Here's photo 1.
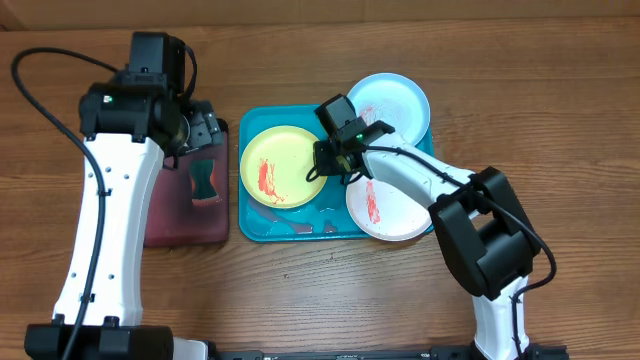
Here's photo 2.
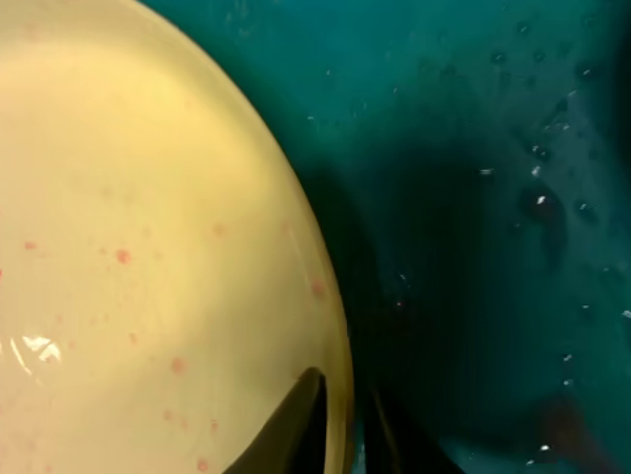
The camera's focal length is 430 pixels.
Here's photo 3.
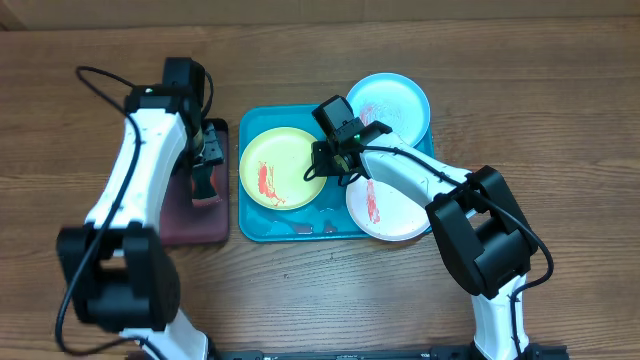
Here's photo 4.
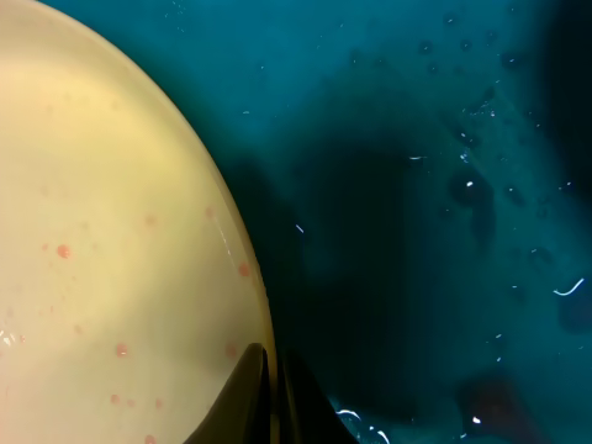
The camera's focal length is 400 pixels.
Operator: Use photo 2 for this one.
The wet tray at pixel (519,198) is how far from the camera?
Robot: Estimated at 8.5cm.
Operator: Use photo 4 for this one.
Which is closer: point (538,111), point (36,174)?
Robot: Point (538,111), it seems.
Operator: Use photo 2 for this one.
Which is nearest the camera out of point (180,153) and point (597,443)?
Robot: That would be point (597,443).
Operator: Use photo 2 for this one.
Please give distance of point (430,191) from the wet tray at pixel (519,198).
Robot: Straight line: 1.8cm.
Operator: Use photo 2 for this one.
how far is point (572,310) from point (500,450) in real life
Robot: Roughly 3.5cm.
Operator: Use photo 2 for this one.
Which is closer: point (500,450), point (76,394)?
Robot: The closer one is point (500,450).
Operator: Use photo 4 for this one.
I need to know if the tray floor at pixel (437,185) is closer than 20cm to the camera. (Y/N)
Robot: Y
